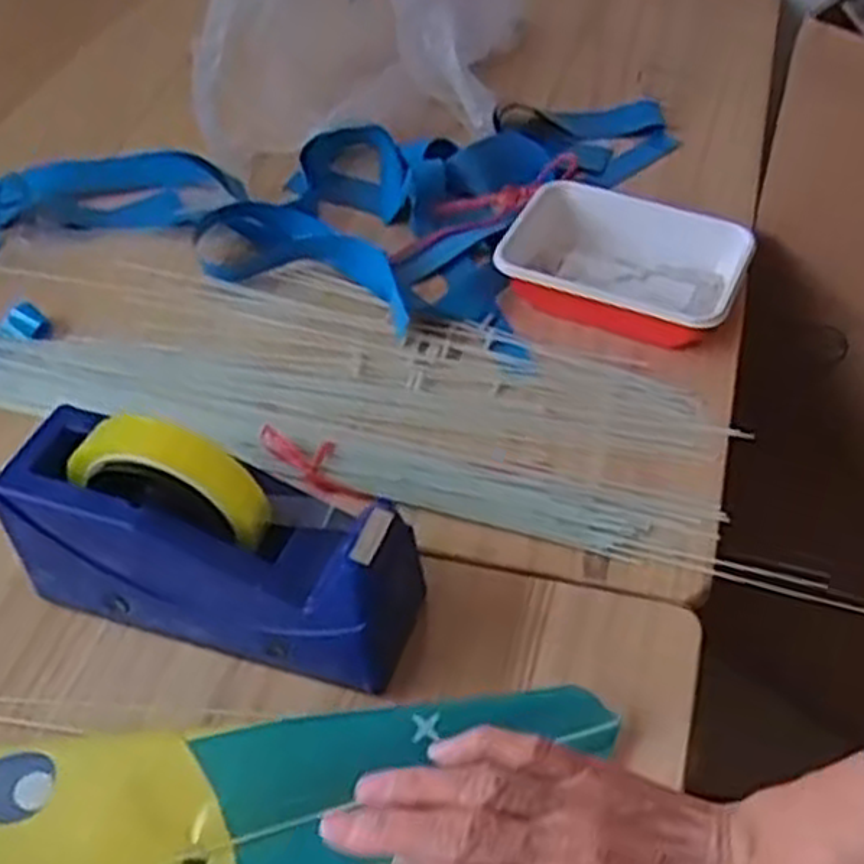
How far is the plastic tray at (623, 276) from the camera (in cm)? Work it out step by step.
Opposite edges: (506, 231), (737, 296)
Actual span ~ 17.3 cm
Span in the image = sqrt((737 - 506)**2 + (296 - 231)**2) = 240 px
Focal length ~ 1020 px
Depth = focal length * actual span / span in the image = 1020 * 17.3 / 240 = 73.5 cm
